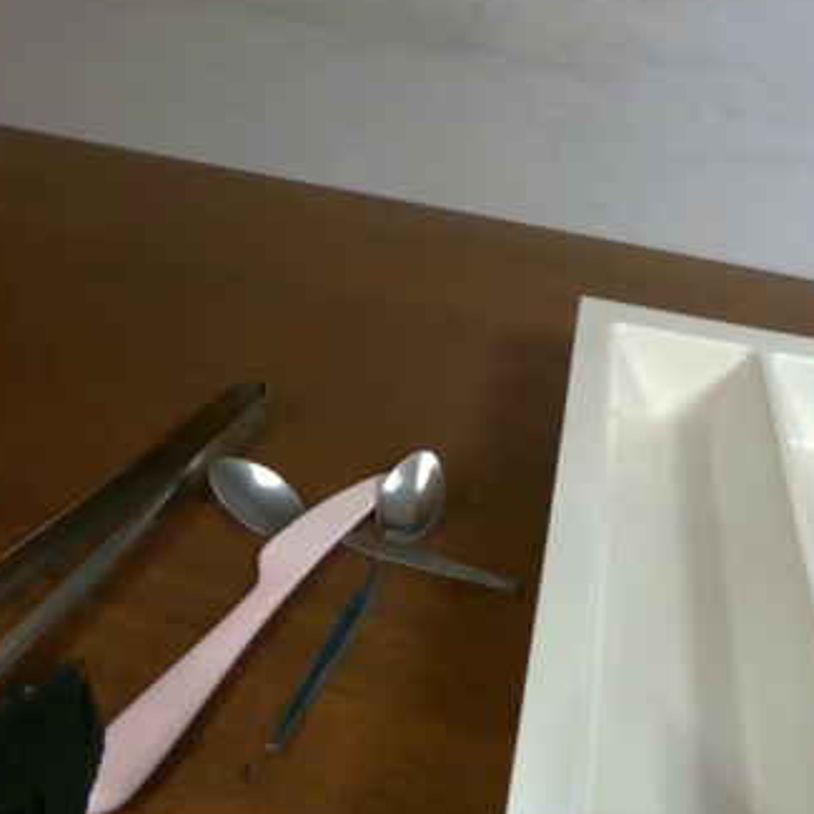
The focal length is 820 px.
[request] A point one quarter of the way from the pink knife located at 144,730 toward the spoon located at 412,499 lies on which side of the pink knife located at 144,730, left or right?
[reply] right
[request] The pink knife located at 144,730 lands on which side, left or right, if the image is flipped side-to-side?
[reply] right
[request] Suppose you tipped the photo onto its side so its top edge faced right. Which of the pink knife located at 144,730 or the spoon located at 412,499 would sit nearer the right edge?
[reply] the spoon
